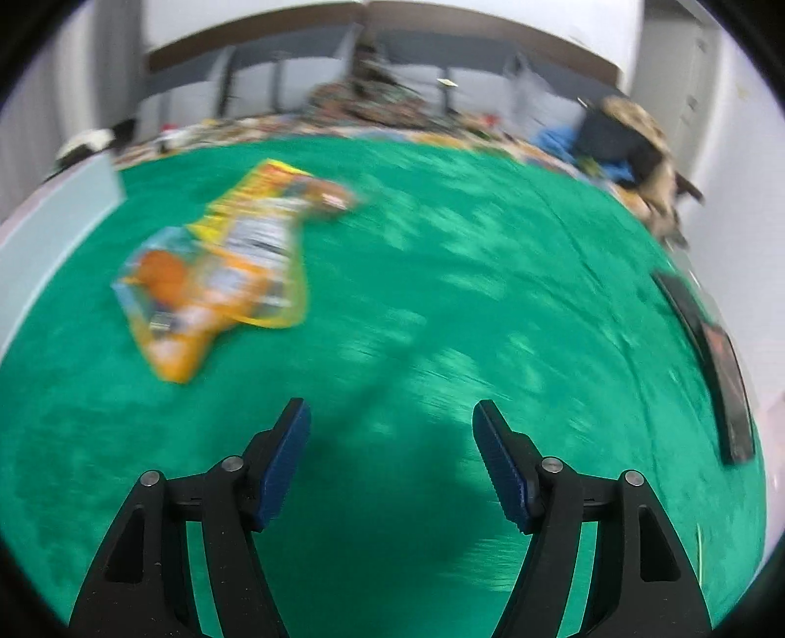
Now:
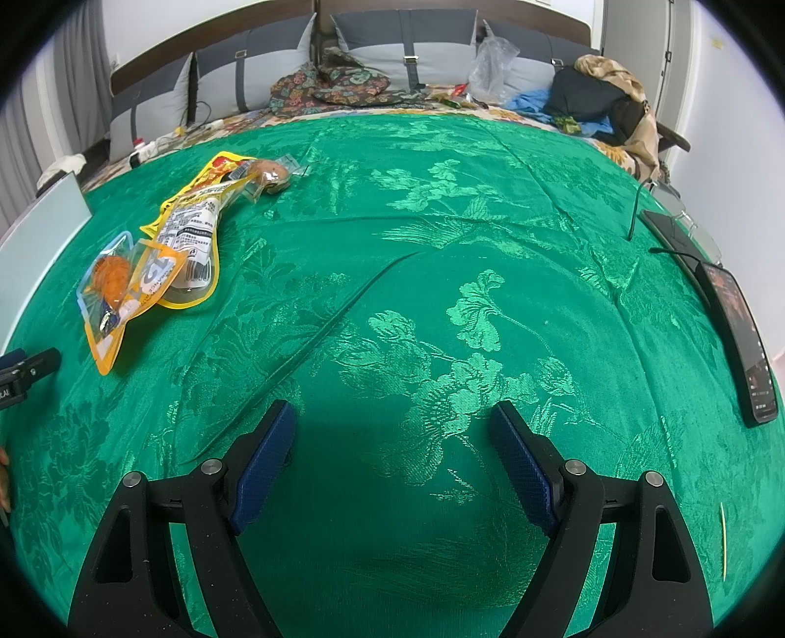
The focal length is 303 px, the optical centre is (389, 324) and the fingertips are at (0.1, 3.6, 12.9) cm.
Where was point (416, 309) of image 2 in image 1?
[466, 349]
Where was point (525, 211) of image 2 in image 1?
[557, 265]
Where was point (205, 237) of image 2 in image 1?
[281, 255]
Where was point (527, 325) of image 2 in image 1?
[559, 372]
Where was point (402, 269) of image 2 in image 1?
[454, 311]
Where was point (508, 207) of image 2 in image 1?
[542, 258]
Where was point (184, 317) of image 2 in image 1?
[248, 330]
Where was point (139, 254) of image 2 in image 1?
[194, 256]
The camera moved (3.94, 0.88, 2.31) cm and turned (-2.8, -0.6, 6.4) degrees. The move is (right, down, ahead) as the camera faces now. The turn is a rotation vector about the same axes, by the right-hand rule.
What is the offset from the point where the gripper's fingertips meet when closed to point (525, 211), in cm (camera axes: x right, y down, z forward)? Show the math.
Same point in image 1: (557, 265)
Lens distortion: too large to triangulate
Depth: about 21.1 cm
Right of the camera: about 10.8 cm
Down from the camera: about -9.0 cm
Offset = (right, down, depth) - fingertips = (10.8, -9.0, 21.1) - (0.1, 3.6, 12.9) = (10.7, -12.6, 8.2) cm
Is that point where the fingertips would close? no
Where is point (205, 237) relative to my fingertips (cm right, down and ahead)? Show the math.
Same point in image 1: (281, 255)
Lens distortion: too large to triangulate
Depth: about 16.9 cm
Right of the camera: about -12.3 cm
Down from the camera: about -5.8 cm
Offset = (right, down, depth) - fingertips = (-12.3, -5.8, 16.9) - (0.1, 3.6, 12.9) = (-12.4, -9.4, 4.0) cm
Is that point where the fingertips would close? no
